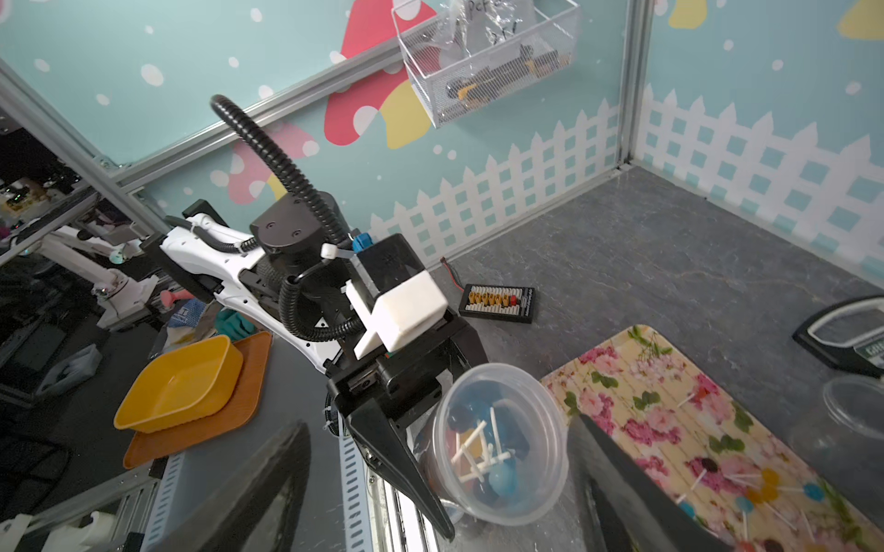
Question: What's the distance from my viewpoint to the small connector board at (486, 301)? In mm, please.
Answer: 620 millimeters

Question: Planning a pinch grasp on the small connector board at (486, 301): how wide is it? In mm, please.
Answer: 69 millimeters

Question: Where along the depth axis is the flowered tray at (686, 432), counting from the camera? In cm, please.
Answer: 40.1 centimeters

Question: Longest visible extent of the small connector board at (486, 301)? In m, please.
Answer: 0.142 meters

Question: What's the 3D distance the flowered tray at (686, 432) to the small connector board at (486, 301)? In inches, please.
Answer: 13.4 inches

